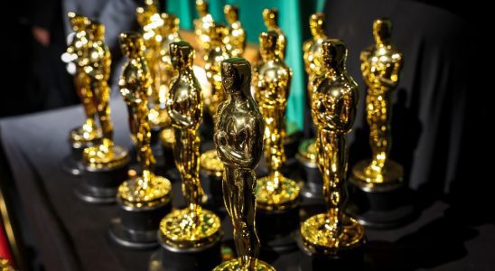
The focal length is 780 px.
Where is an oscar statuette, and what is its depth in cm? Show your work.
Pixel: (332, 164)
Edges: (327, 269), (336, 40)
Apparent span = √((336 - 327)² + (269 - 40)²) = 229 px
Actual span ≈ 33.5 cm
Distance from the camera = focal length · actual span / apparent span = 780 · 33.5 / 229 = 114.1 cm
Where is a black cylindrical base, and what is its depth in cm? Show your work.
Pixel: (381, 205)
Edges: (350, 201), (415, 210)
Apparent span = √((415 - 350)² + (210 - 201)²) = 66 px
Actual span ≈ 11.2 cm
Distance from the camera = focal length · actual span / apparent span = 780 · 11.2 / 66 = 132.4 cm
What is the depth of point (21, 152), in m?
1.735
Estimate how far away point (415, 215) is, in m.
1.325
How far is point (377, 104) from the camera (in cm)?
128.7
